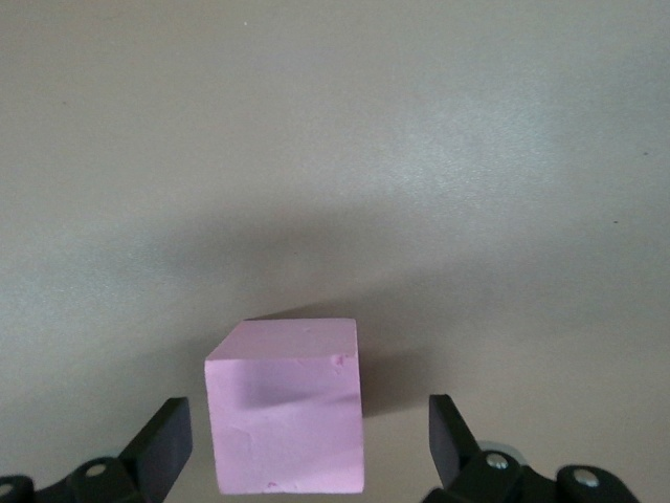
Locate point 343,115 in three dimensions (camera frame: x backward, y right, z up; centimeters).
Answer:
(-21.0, 0.3, 7.1)

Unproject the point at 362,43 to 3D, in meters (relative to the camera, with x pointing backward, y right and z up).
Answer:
(-0.206, 0.013, 0.107)

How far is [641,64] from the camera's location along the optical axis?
19.9cm

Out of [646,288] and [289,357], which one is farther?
[646,288]

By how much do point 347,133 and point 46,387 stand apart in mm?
228

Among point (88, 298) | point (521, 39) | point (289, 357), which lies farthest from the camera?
point (88, 298)

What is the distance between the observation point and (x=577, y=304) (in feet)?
0.70

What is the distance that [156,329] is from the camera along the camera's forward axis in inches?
9.02

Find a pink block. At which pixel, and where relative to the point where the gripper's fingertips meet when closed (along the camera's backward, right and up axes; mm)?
(285,419), offset (-4, -11, -9)

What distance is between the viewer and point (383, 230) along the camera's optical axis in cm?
21.6

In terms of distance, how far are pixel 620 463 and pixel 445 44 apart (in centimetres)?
24.5

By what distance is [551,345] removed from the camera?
21.7 cm

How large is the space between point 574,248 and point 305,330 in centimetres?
14.6

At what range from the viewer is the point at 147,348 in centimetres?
23.1

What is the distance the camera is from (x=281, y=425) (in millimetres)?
168

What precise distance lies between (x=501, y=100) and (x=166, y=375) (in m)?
0.24

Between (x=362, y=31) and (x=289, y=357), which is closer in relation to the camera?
(x=289, y=357)

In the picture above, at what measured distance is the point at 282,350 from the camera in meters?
0.18
